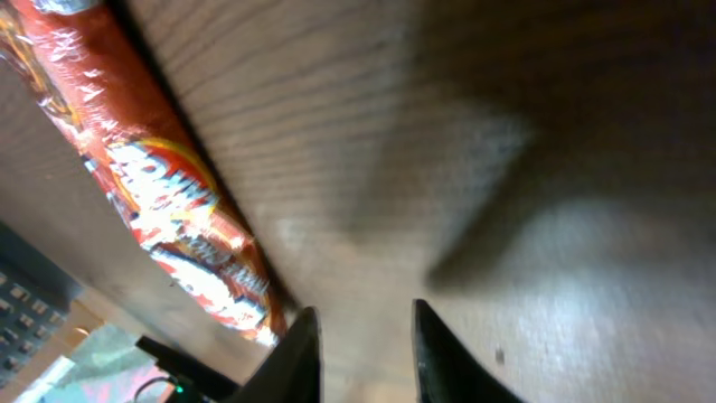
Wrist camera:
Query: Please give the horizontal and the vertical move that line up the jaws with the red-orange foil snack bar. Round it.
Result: 6 cm to the left; 7 cm up.
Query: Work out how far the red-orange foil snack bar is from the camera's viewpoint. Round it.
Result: Approx. 8 cm.
